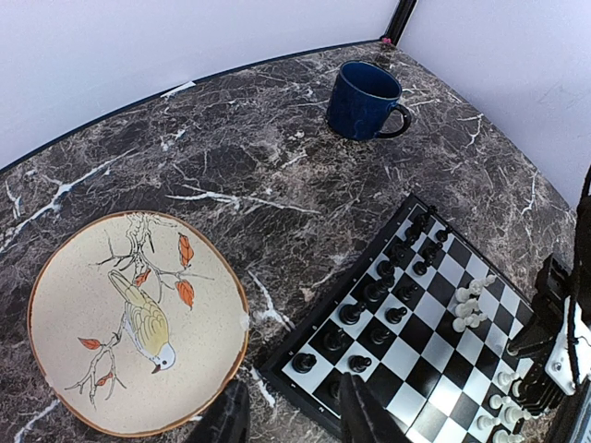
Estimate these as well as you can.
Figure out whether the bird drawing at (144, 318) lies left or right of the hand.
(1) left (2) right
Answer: (1) left
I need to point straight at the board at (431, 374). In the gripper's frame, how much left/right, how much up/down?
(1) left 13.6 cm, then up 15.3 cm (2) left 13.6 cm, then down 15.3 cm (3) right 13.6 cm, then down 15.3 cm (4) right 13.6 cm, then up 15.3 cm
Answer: (3) right 13.6 cm, then down 15.3 cm
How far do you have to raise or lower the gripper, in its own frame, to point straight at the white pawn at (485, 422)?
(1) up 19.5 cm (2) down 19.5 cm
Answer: (2) down 19.5 cm
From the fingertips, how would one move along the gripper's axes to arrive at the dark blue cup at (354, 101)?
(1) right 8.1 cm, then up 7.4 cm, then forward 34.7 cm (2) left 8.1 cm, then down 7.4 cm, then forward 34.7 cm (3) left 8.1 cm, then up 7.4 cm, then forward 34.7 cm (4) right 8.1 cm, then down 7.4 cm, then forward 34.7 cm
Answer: (1) right 8.1 cm, then up 7.4 cm, then forward 34.7 cm
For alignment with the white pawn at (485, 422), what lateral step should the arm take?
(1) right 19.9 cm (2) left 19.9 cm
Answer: (1) right 19.9 cm
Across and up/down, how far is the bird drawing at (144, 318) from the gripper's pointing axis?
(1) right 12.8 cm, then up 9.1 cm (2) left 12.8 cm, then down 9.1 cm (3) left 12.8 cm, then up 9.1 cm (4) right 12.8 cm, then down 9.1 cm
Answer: (2) left 12.8 cm, then down 9.1 cm
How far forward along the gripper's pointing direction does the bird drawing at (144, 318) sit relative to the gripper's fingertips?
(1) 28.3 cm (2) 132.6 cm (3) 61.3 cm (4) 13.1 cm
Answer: (4) 13.1 cm
